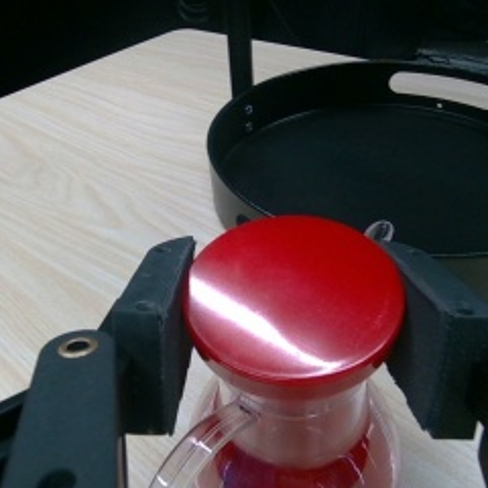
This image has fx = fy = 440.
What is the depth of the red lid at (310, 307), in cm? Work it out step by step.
Actual span ≈ 3.9 cm
Edge pixels: (186, 307), (403, 307)
Span in the image = 403 − 186 = 217 px
Depth = focal length × actual span / span in the image = 440 × 3.9 / 217 = 7.9 cm
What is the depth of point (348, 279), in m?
0.084
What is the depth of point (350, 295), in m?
0.081
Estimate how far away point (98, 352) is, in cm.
6.7
